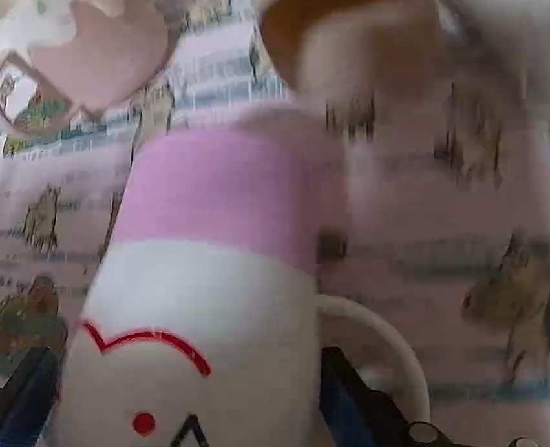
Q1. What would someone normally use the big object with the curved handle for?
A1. It looks like a mug, which is normally used for drinking.

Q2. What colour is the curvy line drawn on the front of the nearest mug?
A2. The curvy line is red.

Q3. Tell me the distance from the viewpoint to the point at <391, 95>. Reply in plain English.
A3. Maybe 16.3 centimetres.

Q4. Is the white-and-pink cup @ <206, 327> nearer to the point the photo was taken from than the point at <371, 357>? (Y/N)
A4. Y

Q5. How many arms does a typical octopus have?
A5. A typical octopus has eight arms.

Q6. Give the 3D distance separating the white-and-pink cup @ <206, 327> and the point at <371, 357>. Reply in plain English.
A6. Just about 6.8 centimetres.

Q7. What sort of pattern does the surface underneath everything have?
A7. Small printed figures and bluish stripes

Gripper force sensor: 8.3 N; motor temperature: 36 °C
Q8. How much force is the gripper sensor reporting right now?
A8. The gripper force sensor reads 8.3 N.

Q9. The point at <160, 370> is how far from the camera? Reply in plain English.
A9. It's about 8.4 centimetres away.

